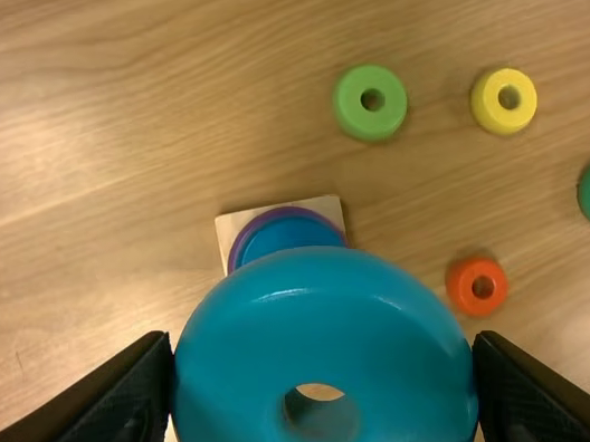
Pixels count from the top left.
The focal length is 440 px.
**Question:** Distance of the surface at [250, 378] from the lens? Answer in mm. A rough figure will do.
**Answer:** roughly 81 millimetres

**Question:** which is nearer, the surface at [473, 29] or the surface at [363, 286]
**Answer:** the surface at [363, 286]

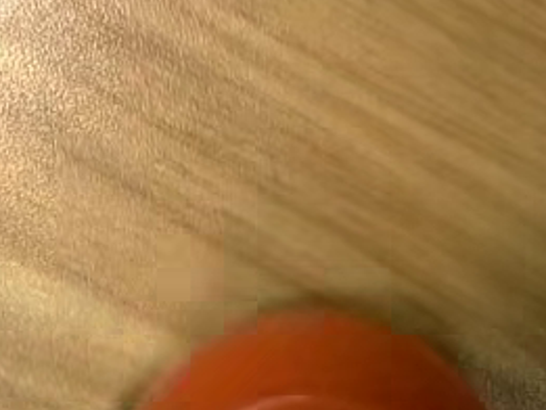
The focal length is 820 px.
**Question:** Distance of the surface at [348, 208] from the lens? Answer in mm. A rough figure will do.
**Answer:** roughly 94 millimetres

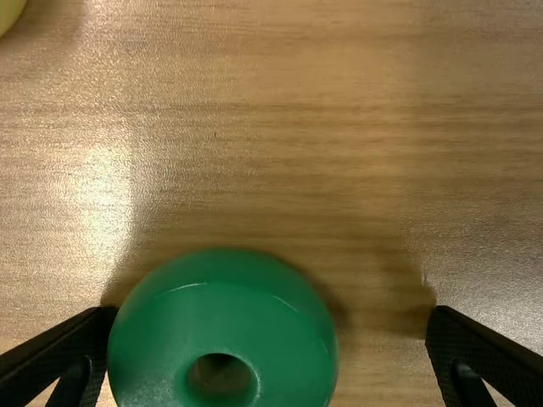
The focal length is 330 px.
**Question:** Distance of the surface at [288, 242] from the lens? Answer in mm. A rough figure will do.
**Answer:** roughly 91 millimetres

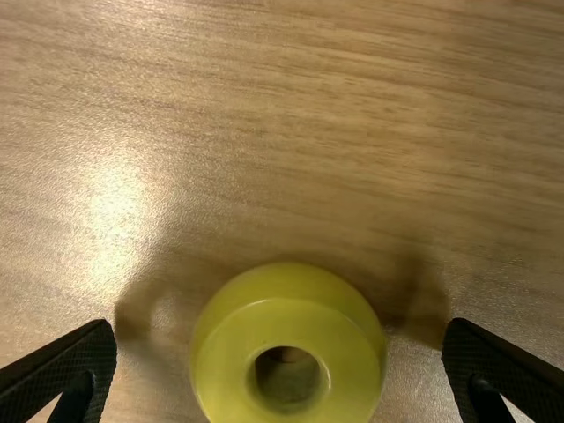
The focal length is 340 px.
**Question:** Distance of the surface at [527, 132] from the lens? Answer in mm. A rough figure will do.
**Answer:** roughly 84 millimetres

